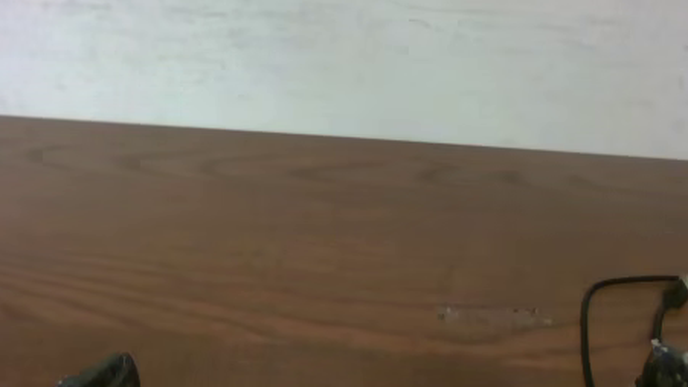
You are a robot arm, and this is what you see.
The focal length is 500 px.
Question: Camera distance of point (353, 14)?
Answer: about 561 mm

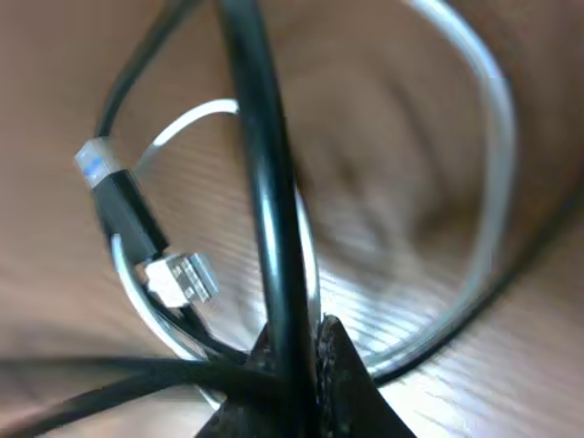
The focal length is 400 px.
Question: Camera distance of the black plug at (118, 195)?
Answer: about 122 mm

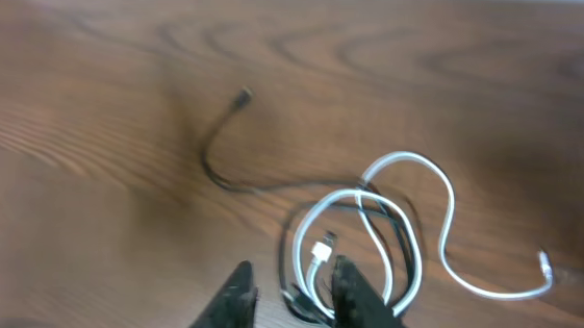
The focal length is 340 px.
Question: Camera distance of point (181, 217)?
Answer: about 409 mm

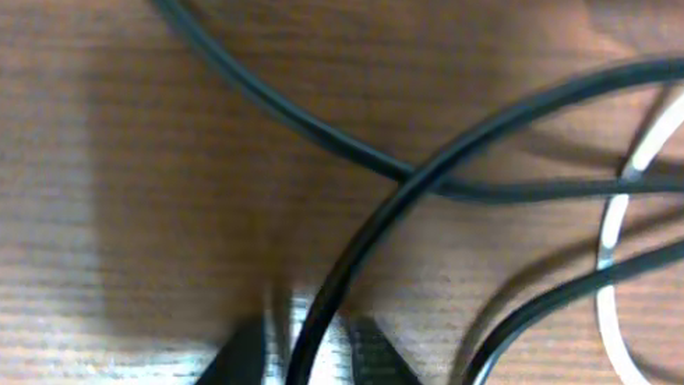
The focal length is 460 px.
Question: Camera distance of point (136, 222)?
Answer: about 86 mm

